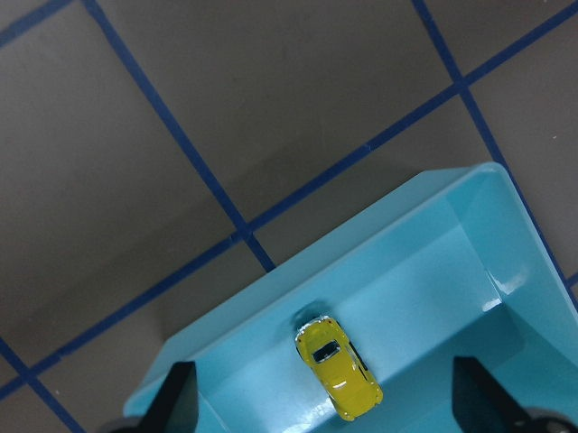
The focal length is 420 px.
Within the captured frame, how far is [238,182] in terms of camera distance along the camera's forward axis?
38.1 cm

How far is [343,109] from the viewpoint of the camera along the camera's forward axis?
0.381 metres

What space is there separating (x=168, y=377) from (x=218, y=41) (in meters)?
0.304

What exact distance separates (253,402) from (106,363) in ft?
0.479

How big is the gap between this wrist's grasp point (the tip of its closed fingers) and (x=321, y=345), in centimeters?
23.2

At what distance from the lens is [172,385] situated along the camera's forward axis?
12.7 centimetres

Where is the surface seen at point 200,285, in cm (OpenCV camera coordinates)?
(-8.4, 6.5, 39.3)

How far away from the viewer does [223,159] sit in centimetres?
37.6

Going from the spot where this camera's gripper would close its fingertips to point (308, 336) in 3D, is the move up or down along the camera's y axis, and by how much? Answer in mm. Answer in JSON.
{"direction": "down", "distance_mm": 53}

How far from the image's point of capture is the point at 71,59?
349mm

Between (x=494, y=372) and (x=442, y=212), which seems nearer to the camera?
(x=442, y=212)

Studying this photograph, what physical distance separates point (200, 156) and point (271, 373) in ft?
0.727

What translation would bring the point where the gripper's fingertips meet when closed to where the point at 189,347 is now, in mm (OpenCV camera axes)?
(-89, 43, 161)

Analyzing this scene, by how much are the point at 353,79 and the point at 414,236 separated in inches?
6.23

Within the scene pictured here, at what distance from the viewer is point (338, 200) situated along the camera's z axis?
15.53 inches

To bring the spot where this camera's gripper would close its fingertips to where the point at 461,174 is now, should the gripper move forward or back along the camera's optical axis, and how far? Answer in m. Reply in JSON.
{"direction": "forward", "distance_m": 0.141}

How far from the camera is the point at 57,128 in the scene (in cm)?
35.6

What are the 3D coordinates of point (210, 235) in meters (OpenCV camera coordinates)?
(-0.074, 0.018, 0.386)

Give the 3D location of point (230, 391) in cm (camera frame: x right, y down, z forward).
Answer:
(-5.9, 17.2, 41.2)

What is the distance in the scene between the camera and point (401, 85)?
1.255 feet

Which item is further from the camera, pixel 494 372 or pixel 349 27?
pixel 494 372

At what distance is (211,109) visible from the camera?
1.207 feet

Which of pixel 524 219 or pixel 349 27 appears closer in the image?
pixel 524 219

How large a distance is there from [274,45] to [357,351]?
30.0 centimetres

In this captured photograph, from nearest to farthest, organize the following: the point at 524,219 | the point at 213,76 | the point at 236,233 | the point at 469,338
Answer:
the point at 524,219
the point at 213,76
the point at 236,233
the point at 469,338

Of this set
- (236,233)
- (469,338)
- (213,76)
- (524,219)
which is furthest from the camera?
(469,338)

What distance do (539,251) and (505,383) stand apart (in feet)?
0.580
